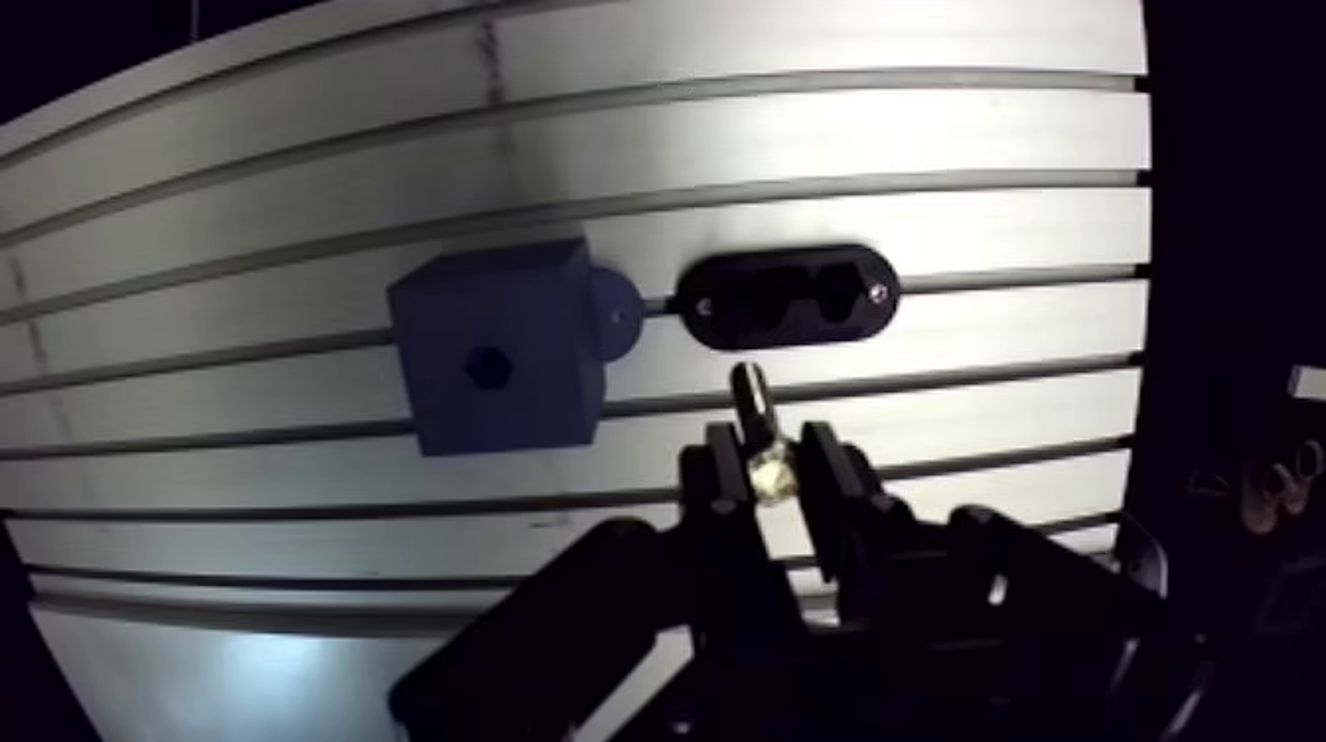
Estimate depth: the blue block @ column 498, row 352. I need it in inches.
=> 11.8 inches
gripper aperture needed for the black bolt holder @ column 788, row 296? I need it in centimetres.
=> 4.5 centimetres
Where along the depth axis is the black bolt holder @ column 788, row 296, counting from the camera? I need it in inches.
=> 13.1 inches
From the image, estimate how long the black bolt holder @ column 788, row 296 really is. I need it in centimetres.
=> 10.7 centimetres
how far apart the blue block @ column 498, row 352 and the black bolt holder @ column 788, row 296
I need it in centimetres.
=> 13.0 centimetres
